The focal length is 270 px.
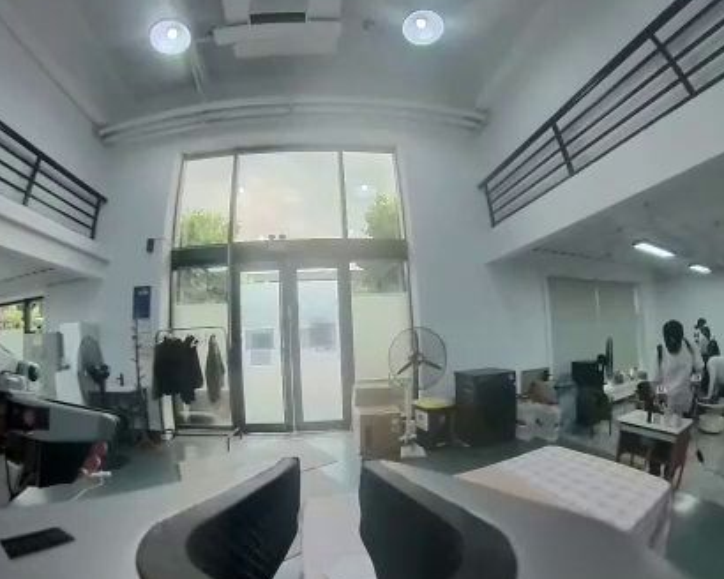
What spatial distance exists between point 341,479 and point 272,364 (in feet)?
5.924

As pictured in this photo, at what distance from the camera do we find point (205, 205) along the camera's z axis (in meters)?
3.547

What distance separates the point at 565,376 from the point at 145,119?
7.834 m

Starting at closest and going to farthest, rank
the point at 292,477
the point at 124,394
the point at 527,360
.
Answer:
the point at 292,477 < the point at 124,394 < the point at 527,360

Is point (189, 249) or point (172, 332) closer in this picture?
point (172, 332)

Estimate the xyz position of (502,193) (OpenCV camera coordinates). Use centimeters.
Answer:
(209.2, -146.0, 370.6)

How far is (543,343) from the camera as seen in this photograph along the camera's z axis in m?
3.887

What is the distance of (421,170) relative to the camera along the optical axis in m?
4.118

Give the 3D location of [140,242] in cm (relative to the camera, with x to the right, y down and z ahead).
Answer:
(-299.8, -73.7, 291.3)

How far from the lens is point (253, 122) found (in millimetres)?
3689

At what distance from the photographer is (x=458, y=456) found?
2.492 metres

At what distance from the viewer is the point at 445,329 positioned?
356.7cm

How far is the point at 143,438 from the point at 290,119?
4958 millimetres

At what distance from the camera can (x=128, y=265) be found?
2.799 metres

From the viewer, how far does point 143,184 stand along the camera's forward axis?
121.94 inches

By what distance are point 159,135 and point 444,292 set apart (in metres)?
5.016

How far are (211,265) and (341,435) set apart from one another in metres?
2.987

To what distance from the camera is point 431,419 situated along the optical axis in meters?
2.764

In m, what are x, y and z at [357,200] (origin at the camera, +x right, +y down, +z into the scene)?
(-0.056, -1.402, 4.100)

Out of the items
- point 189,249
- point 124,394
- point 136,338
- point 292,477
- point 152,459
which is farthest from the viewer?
point 189,249

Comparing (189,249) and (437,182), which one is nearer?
(189,249)

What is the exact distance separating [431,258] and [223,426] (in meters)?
3.731

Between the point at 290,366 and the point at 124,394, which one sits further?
the point at 290,366
